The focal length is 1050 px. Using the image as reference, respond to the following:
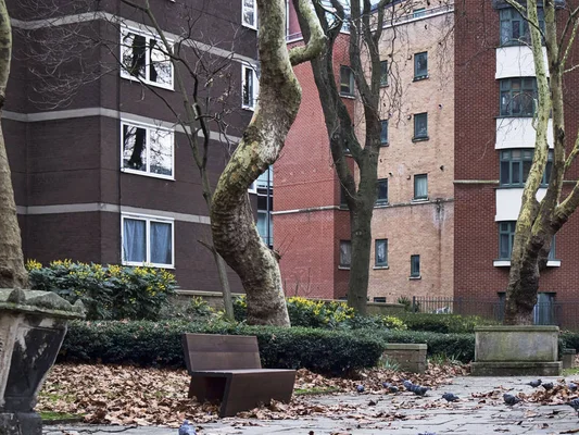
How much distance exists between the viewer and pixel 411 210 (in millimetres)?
51112

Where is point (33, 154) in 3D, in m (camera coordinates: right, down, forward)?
(-7.42, -1.81, 30.46)

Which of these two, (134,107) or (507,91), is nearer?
(134,107)

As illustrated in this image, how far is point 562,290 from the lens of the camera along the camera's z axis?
45.8 m

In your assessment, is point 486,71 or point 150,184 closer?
point 150,184

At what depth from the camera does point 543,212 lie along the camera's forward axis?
23.6m

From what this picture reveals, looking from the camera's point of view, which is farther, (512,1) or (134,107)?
(134,107)

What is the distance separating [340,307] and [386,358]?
5656 mm

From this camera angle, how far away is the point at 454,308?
4601cm

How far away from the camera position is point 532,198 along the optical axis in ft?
81.4

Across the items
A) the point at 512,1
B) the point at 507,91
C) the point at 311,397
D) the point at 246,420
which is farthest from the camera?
the point at 507,91

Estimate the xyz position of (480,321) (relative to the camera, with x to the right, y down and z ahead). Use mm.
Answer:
(6281, 3408, 34484)

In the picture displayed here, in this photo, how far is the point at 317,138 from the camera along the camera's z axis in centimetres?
5358

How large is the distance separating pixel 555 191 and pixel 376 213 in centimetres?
2945

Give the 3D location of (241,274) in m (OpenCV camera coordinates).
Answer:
(-0.82, 0.98, 18.07)

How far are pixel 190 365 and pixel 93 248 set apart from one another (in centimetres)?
1896

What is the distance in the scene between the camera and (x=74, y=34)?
28327 millimetres

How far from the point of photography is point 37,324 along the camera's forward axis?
24.8ft

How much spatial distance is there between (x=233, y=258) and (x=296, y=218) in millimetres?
37269

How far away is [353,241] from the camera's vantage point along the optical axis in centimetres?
2788

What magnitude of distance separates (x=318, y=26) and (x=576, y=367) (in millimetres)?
13156

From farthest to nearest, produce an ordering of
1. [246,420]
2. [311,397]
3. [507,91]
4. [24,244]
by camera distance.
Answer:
1. [507,91]
2. [24,244]
3. [311,397]
4. [246,420]

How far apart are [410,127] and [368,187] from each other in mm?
23702
